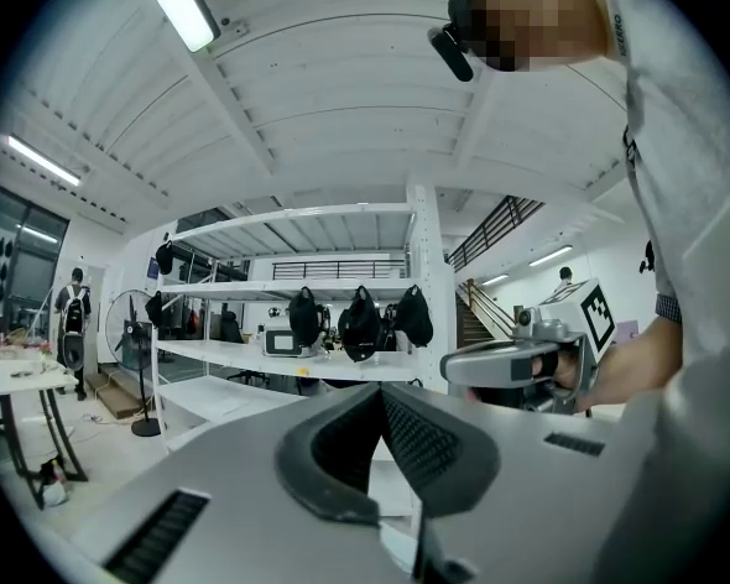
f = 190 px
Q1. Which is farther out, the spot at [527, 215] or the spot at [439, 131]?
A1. The spot at [527, 215]

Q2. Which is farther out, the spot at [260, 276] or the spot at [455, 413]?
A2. The spot at [260, 276]

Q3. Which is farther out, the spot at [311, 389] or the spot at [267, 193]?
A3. The spot at [311, 389]

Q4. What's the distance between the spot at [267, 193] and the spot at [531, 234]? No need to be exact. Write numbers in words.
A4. Four hundred thirty-seven centimetres

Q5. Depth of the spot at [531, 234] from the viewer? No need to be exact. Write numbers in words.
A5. Two hundred seventy-six centimetres

